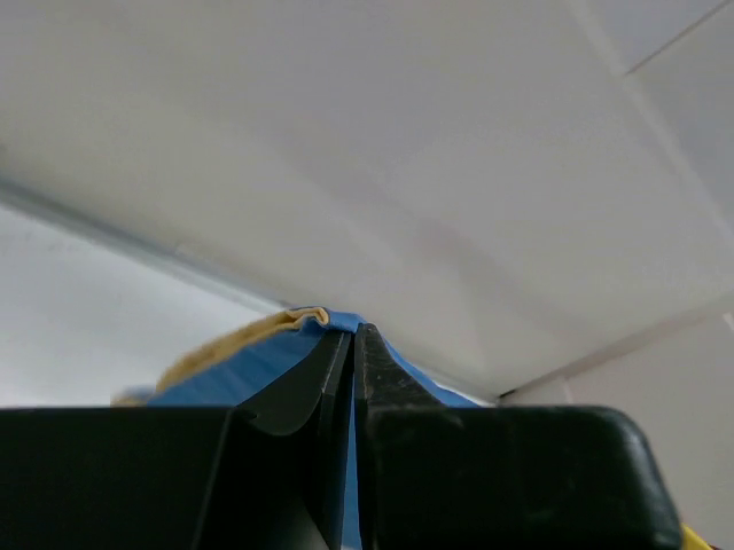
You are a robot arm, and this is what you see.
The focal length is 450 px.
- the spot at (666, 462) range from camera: 31.0 inches.
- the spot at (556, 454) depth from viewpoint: 1.2 inches.
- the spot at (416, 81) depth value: 17.9 inches.
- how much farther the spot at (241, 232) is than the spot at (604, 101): 5.4 inches.
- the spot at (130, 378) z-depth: 20.6 inches.
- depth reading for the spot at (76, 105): 18.3 inches.
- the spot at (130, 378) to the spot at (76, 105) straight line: 12.0 inches.
